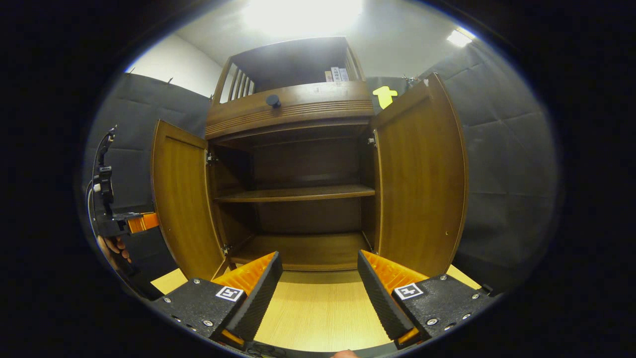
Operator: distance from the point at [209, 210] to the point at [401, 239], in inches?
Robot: They're about 21.1 inches apart.
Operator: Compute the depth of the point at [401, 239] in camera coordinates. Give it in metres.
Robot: 0.295 metres or so.
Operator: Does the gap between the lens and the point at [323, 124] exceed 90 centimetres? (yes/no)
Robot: no
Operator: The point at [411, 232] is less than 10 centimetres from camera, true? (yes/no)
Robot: no
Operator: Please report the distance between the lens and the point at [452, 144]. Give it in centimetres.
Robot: About 13.8 centimetres from the camera.
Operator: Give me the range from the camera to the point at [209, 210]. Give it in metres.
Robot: The camera is 0.409 metres from the point at [209, 210].
